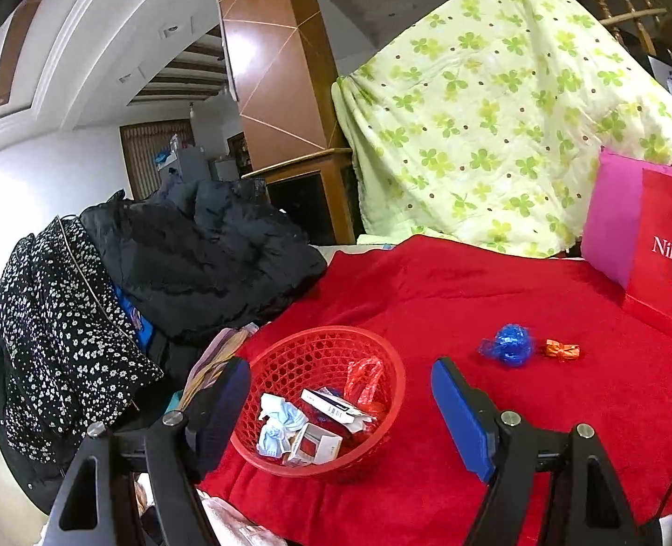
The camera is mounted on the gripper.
the red cloth @ (480, 292) vs the blue foil wrapper @ (510, 343), which is further away
The red cloth.

the clover-print sheet @ (503, 119) vs the orange wrapper @ (562, 351), which is further away
The clover-print sheet.

the point at (118, 338) vs the point at (427, 522), which is further away
The point at (118, 338).

the point at (366, 394) vs the point at (218, 262), which is further away
The point at (218, 262).

the point at (500, 96) vs the point at (178, 302), which is further away
The point at (500, 96).

What is the distance between the camera and the point at (418, 83)?
Around 96.8 centimetres.

